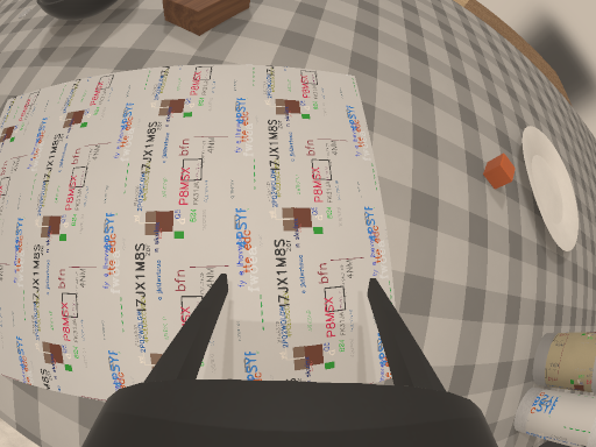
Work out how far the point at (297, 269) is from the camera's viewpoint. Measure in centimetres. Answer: 13.9
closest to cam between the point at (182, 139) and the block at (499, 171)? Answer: point at (182, 139)
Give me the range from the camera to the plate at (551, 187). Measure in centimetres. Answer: 22.2
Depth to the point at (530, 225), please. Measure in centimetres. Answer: 19.7
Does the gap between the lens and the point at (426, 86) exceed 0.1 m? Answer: yep
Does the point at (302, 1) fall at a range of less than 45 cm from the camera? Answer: yep
